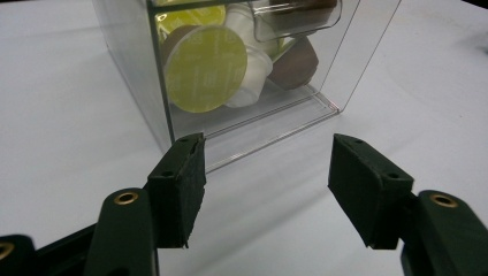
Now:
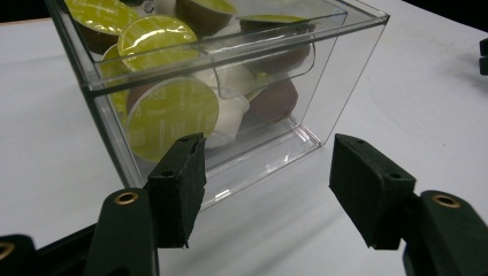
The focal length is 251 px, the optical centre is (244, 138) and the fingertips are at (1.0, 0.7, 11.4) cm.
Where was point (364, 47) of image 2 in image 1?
[383, 15]
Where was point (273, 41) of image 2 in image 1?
out of view
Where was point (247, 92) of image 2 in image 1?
[272, 53]
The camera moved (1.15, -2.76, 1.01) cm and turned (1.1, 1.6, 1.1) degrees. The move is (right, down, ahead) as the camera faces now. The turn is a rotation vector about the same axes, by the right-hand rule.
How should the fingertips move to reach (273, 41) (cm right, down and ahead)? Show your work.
Same point in image 1: out of view, so can't triangulate
Depth by eye ≈ 11.0 cm
Right of the camera = (x − centre x) × depth / focal length = (273 − 244) × 11.0 / 251 = 1.3 cm
Down from the camera = (y − centre y) × depth / focal length = (41 − 138) × 11.0 / 251 = -4.3 cm
From the fingertips = (right, down, depth) − fingertips = (1.3, -4.3, 11.0) − (1.0, 0.7, 11.4) = (0.3, -5.0, -0.4) cm
Would the fingertips close on that exact spot? no
